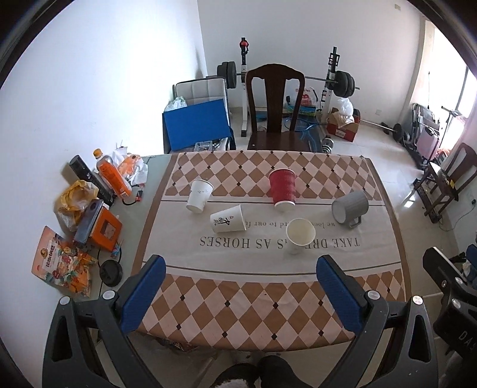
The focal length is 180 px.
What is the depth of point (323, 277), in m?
0.099
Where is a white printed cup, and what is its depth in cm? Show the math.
Position in the image: (229, 220)
Edges: (211, 225), (243, 217)
Size in the image = √((243 − 211)² + (225 − 217)²) = 33 px
True size ≈ 9.3 cm
Depth = focal length × true size ÷ size in the image = 180 × 9.3 ÷ 33 = 50.7 cm
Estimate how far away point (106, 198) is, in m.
0.595
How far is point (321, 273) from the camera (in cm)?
10.3
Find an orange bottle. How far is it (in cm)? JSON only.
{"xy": [106, 169], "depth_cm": 50.5}
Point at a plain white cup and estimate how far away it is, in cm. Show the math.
Position in the image: (201, 189)
Edges: (190, 210), (205, 180)
Size in the image = √((205 − 190)² + (210 − 180)²) = 34 px
True size ≈ 10.6 cm
Depth = focal length × true size ÷ size in the image = 180 × 10.6 ÷ 34 = 56.1 cm
